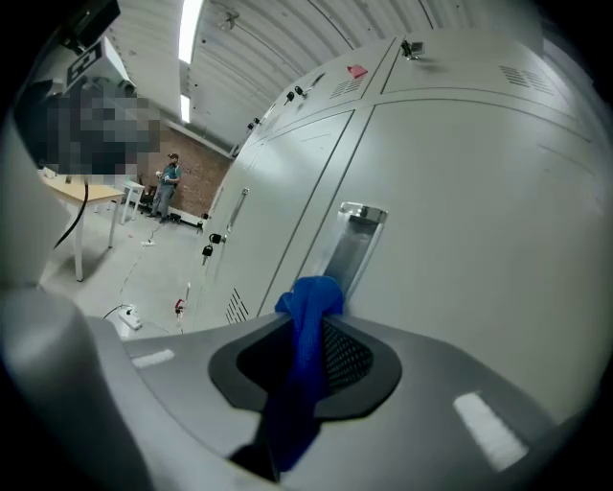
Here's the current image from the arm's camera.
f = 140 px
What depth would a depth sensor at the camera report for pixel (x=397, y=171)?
3.8 inches

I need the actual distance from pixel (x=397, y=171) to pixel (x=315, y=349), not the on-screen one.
5.7 inches

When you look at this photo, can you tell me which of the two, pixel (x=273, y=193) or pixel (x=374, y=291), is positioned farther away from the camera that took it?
pixel (x=273, y=193)

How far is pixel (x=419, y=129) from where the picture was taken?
3.5 inches

